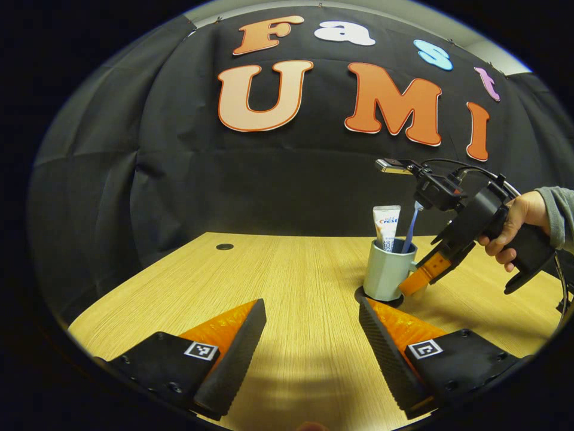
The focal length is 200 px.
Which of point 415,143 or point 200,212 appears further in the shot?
point 200,212

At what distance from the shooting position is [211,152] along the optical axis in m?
0.582

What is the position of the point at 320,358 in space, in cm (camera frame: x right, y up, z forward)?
(3.8, -22.0, 18.8)

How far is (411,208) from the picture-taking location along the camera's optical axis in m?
0.594

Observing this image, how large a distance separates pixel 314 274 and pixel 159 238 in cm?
60.8

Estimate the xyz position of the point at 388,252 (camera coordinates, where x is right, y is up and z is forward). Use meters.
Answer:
(0.160, -0.067, 0.269)

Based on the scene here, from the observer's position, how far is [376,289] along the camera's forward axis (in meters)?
0.293

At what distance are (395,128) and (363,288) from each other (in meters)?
0.552

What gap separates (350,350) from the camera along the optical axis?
197mm

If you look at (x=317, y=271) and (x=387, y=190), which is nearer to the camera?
(x=317, y=271)

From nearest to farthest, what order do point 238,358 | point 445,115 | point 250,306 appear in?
point 238,358, point 250,306, point 445,115

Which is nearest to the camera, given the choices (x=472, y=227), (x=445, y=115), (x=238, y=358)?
(x=238, y=358)

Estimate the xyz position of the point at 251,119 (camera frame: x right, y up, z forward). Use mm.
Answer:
(-121, 341, 527)

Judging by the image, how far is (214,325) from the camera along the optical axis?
9.9cm

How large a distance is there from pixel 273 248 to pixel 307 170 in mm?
296

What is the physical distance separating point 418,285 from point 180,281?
1.592 feet

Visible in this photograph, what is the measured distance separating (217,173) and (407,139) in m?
0.654

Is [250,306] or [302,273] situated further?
[302,273]

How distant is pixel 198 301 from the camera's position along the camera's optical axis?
0.310 meters

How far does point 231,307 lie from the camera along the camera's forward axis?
0.304 metres

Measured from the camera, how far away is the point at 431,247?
52.3 centimetres

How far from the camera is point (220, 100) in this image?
51.1cm

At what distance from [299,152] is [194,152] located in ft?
1.201
